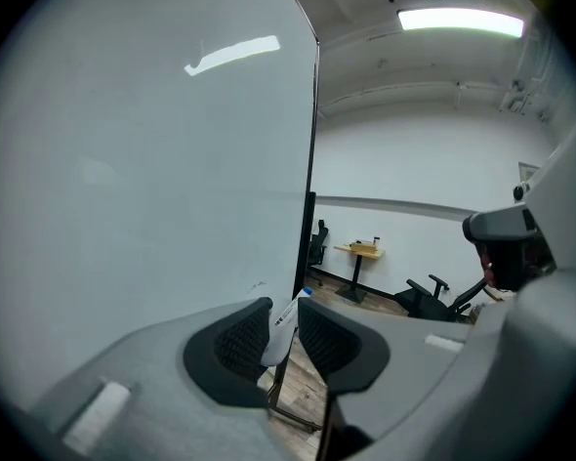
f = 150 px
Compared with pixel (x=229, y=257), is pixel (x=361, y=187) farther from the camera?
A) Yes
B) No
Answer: A
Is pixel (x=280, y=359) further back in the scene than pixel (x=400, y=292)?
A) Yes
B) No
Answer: B
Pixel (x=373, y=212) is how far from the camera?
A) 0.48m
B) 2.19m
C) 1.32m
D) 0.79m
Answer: B
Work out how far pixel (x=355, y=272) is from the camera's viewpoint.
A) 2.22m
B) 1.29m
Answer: A
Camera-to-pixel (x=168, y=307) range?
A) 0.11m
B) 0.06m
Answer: A
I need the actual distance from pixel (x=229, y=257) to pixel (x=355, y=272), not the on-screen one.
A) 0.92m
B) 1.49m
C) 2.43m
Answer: C
